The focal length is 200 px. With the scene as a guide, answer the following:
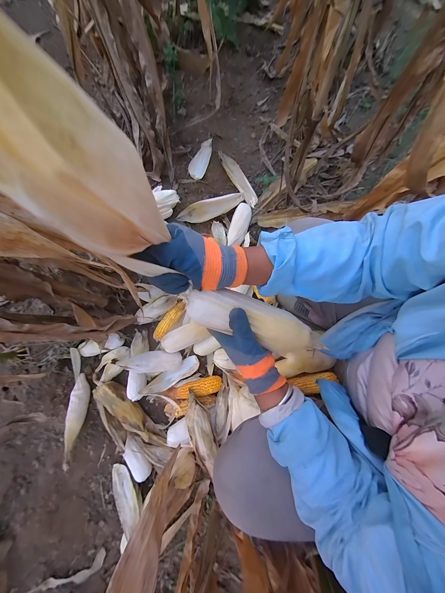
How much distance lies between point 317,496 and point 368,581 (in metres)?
0.065

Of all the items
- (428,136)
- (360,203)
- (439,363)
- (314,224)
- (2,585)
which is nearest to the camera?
(439,363)

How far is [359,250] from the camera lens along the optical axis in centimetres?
25.7

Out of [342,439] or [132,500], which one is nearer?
[342,439]

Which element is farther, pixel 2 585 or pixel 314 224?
pixel 2 585

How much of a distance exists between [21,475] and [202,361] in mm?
669

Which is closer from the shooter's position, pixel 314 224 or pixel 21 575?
pixel 314 224

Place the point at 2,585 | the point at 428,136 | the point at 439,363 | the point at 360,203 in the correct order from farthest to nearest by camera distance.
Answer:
the point at 2,585
the point at 360,203
the point at 428,136
the point at 439,363

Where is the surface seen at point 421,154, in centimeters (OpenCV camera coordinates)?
(26.6, -19.1, 26.3)

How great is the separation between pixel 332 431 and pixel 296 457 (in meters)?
0.079

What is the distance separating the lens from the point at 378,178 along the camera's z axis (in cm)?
77.2

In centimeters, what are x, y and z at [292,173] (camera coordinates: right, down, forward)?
(22.8, -40.4, 64.3)

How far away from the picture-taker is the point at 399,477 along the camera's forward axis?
20.4cm

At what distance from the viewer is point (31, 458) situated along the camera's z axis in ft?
2.091

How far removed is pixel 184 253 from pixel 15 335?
0.375 meters

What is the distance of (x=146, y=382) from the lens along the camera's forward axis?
64.4 cm

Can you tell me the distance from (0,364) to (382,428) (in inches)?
43.71

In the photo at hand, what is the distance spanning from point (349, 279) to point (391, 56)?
1.253 m

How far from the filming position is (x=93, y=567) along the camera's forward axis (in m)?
0.590

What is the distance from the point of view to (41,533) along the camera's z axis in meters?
0.590

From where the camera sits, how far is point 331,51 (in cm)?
52.0

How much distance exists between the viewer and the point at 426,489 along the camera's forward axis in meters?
0.181

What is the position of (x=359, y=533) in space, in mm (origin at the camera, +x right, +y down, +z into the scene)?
(143, 248, 206)
